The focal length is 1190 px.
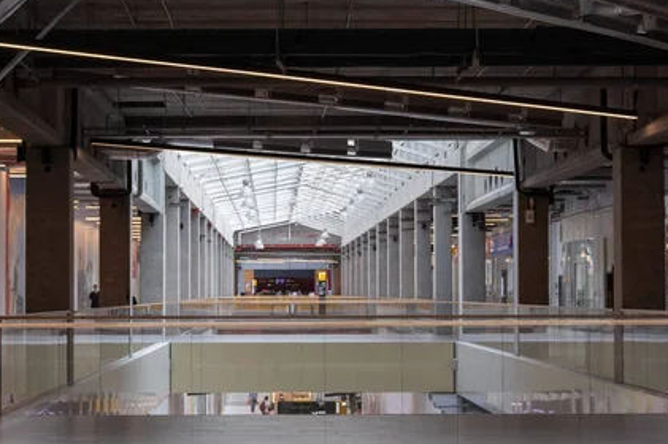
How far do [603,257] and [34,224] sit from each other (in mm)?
19164

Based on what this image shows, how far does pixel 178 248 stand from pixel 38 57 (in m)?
24.8

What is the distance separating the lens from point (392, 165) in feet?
71.8

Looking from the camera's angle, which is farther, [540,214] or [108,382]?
[540,214]

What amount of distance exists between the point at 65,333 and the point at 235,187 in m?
40.1

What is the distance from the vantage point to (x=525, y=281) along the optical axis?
2901cm

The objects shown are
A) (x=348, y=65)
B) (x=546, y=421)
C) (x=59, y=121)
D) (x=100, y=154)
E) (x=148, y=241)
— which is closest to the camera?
(x=546, y=421)

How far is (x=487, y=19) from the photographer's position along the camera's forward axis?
17683 millimetres

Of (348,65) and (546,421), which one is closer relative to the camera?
(546,421)

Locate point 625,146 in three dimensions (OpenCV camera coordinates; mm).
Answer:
(4925, -1272, 19828)

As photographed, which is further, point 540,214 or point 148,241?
point 148,241

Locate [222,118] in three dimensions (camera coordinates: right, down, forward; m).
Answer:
(-2.42, -2.27, 25.99)

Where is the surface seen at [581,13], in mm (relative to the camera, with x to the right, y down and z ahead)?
(2288, -1930, 10878)

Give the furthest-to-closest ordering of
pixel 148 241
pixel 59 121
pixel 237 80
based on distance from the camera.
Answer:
pixel 148 241 > pixel 59 121 > pixel 237 80

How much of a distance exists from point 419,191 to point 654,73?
2255 cm

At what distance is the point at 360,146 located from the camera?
33363 millimetres

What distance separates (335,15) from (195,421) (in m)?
9.12

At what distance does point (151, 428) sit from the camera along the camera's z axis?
10.5 meters

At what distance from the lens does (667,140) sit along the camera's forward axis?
18.9 m

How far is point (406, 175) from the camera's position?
45.3 metres

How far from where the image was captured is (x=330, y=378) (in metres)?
11.8

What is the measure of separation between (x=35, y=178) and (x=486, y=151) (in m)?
16.0

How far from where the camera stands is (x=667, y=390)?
1296cm
